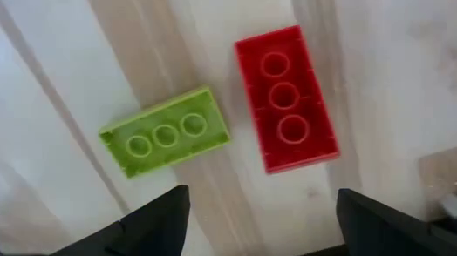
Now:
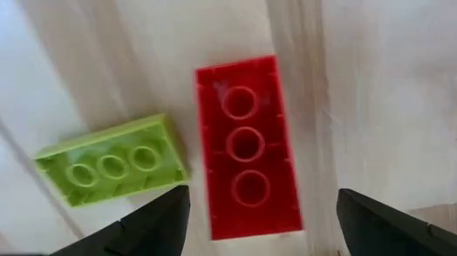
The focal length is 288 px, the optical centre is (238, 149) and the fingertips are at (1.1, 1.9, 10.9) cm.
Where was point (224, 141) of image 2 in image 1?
[266, 95]
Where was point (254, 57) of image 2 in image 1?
[281, 27]
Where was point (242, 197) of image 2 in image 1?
[287, 136]
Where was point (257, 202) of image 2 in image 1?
[299, 139]
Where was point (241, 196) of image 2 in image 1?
[285, 136]
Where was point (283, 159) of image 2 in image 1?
[316, 103]
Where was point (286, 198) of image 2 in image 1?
[323, 132]
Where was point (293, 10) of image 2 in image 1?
out of view
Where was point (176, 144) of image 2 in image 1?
[220, 110]
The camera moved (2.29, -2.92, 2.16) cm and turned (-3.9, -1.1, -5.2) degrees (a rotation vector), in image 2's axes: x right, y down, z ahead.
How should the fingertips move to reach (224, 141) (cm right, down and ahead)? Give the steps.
In image 1: (266, 95)
Lens distortion: small
Corrected for the turn = (266, 95) rotated by (3.9, 1.1, 5.2) degrees = (278, 77)
Parallax in y = 77 - 141 = -64 px
Pixels from centre = 77 - 149 = -72 px
Depth = (focal length · move down - pixels from centre · move ahead) / parallax = (288 · (-2.92) - (-72) · 2.16) / (-64) = (-840.96 - (-155.52)) / (-64) = -685.44 / (-64) = 10.7 cm
Right of the camera = (x - centre x) · depth / focal length = (224 - 238) · 10.7 / 288 = -0.5 cm
Down from the camera = (y - centre y) · depth / focal length = (141 - 149) · 10.7 / 288 = -0.3 cm
Offset = (right, down, depth) - fingertips = (-0.5, -0.3, 10.7) - (1.1, 1.9, 10.9) = (-1.6, -2.2, -0.2) cm
Between the fingers? no
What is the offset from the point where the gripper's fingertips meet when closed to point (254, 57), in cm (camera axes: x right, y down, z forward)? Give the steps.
In image 1: (281, 27)
Lens distortion: small
Corrected for the turn = (281, 27) rotated by (3.9, 1.1, 5.2) degrees = (300, 8)
Parallax in y = 8 - 57 = -49 px
Pixels from centre = 8 - 149 = -141 px
Depth = (focal length · move down - pixels from centre · move ahead) / parallax = (288 · (-2.92) - (-141) · 2.16) / (-49) = (-840.96 - (-304.56)) / (-49) = -536.4 / (-49) = 10.9 cm
Right of the camera = (x - centre x) · depth / focal length = (254 - 238) · 10.9 / 288 = 0.6 cm
Down from the camera = (y - centre y) · depth / focal length = (57 - 149) · 10.9 / 288 = -3.5 cm
Offset = (right, down, depth) - fingertips = (0.6, -3.5, 10.9) - (1.1, 1.9, 10.9) = (-0.5, -5.4, 0.0) cm
Between the fingers? no
